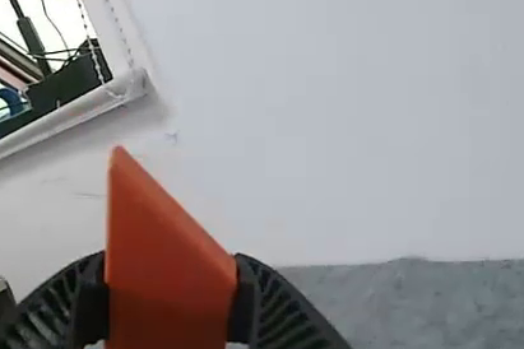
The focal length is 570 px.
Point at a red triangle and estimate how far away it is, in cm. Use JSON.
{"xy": [171, 277], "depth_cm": 11.8}
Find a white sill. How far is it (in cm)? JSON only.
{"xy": [128, 87], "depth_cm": 68.7}
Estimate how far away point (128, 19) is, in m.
0.673
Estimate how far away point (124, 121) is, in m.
0.758
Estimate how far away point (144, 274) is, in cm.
11.8
